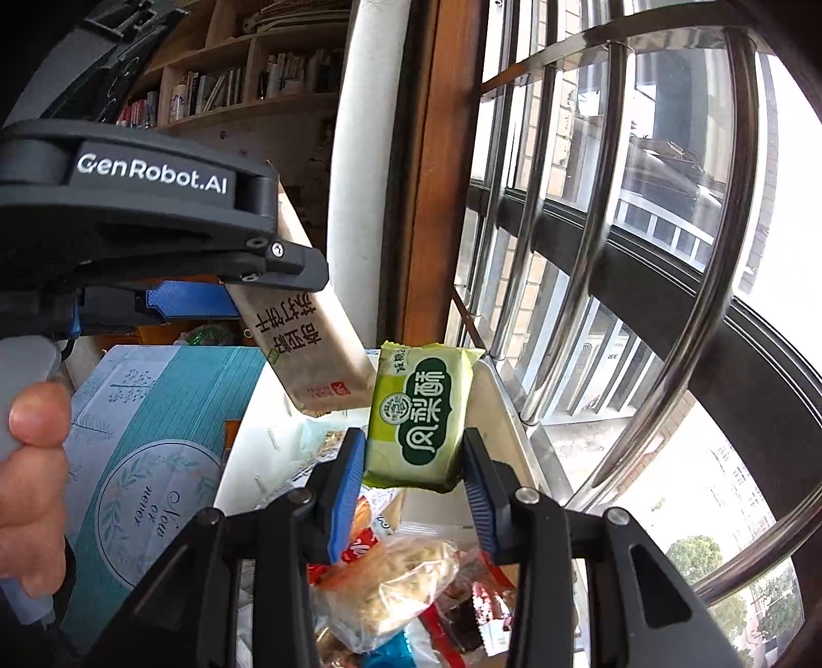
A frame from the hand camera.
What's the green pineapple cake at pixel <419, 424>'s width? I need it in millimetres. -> The green pineapple cake at pixel <419, 424>: about 37 mm.
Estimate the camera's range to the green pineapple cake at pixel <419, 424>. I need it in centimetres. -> It's about 11.4 cm away.
